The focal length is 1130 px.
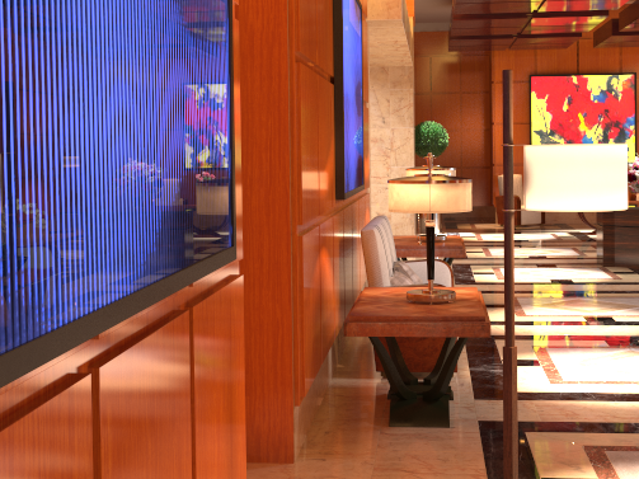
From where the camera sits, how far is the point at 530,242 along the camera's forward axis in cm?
1753

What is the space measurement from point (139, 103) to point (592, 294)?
9.56 metres

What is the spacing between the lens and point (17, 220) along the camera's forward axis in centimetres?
149

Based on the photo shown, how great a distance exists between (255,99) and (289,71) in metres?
0.20

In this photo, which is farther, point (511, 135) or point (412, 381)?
point (412, 381)

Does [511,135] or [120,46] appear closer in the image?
[120,46]

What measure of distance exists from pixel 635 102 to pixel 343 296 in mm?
15373

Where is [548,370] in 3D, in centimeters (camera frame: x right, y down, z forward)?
(147, 84, 733)

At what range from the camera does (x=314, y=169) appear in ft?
18.8

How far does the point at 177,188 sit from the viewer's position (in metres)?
2.42

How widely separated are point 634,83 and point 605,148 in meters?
19.1

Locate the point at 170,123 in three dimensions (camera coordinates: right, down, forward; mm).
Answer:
(-314, -244, 2363)

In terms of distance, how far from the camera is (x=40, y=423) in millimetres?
1726

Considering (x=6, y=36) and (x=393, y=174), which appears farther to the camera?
(x=393, y=174)

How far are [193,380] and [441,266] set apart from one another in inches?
236

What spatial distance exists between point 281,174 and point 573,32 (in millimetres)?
13725

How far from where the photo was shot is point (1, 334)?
4.71ft

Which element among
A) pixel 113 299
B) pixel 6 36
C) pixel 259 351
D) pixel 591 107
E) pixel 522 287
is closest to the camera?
pixel 6 36

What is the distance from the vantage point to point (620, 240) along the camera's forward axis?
13.6m

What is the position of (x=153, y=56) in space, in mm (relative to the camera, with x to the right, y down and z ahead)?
(-330, -363, 2212)

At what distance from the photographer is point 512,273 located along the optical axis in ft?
11.1

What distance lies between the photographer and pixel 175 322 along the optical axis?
2636mm

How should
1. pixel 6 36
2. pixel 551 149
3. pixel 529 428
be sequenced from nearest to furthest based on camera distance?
pixel 6 36 → pixel 551 149 → pixel 529 428
